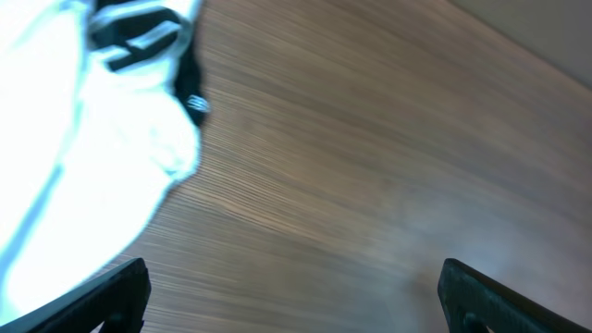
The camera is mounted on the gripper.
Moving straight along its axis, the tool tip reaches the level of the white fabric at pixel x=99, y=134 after 0.164 m.
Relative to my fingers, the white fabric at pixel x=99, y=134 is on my left.
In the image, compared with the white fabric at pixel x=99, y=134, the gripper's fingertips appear lower.
